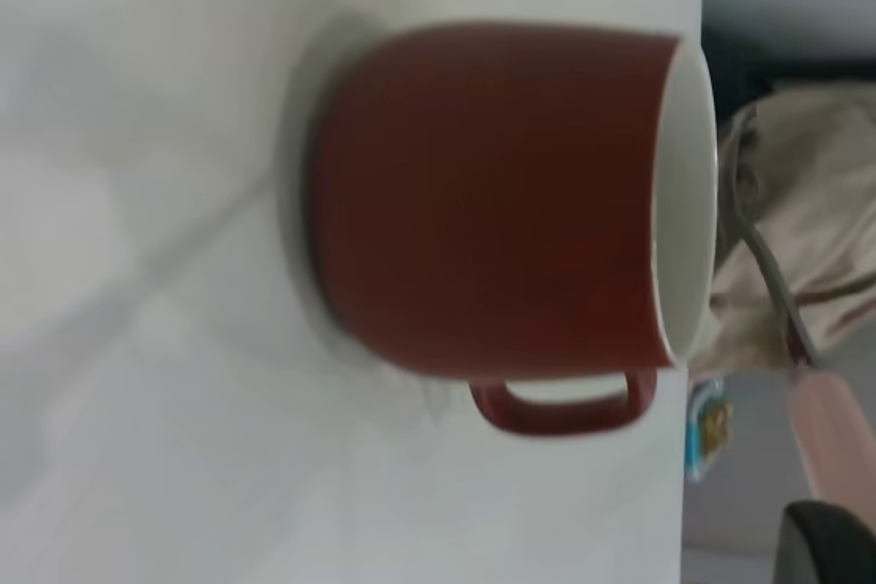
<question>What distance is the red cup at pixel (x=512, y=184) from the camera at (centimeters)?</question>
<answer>Approximately 20.4 centimeters</answer>
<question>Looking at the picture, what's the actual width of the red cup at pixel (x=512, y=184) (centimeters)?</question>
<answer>Approximately 10.8 centimeters</answer>
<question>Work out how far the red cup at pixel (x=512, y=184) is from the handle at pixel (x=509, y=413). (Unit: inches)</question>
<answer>Approximately 4.0 inches</answer>
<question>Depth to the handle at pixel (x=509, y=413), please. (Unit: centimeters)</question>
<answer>Approximately 29.1 centimeters</answer>
